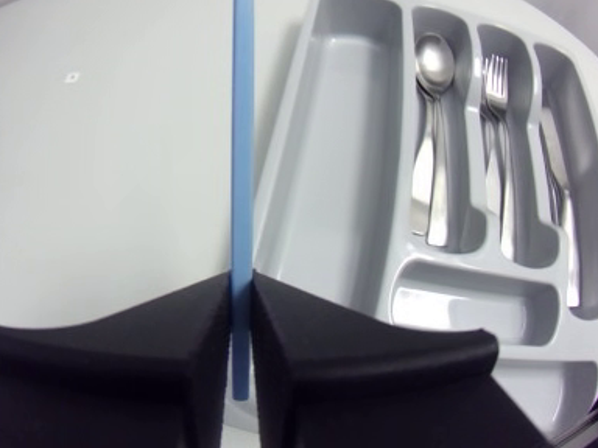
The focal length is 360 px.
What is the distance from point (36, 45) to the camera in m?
0.345

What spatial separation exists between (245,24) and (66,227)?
255 millimetres

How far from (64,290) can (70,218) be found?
0.063m

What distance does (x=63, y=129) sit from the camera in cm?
28.8

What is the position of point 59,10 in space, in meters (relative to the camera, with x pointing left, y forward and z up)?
(0.356, 0.374, 0.324)

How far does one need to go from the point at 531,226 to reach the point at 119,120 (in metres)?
0.370

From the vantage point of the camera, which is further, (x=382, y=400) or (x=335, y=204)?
(x=335, y=204)

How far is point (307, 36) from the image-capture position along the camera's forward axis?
0.248 metres

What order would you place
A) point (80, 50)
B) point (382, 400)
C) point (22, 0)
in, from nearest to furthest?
point (382, 400) → point (80, 50) → point (22, 0)

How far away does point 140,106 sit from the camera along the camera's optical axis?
295 mm

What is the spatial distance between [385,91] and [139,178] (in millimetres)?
226

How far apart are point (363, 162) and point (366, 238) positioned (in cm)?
6.2

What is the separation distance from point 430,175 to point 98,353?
0.264 metres

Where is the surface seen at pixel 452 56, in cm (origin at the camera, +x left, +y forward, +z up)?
(-15.2, 28.8, 15.2)

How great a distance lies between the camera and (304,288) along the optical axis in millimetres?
236

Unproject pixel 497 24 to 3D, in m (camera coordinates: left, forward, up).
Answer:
(-0.199, 0.261, 0.180)

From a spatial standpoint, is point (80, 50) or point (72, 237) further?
point (80, 50)

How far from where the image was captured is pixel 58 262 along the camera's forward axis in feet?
0.789

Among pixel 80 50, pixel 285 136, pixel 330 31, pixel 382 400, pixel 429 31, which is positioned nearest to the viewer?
pixel 382 400

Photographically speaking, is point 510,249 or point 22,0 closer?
point 510,249

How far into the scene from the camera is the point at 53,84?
312mm

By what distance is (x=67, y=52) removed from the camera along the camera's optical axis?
332 mm

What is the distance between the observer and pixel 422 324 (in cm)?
21.7
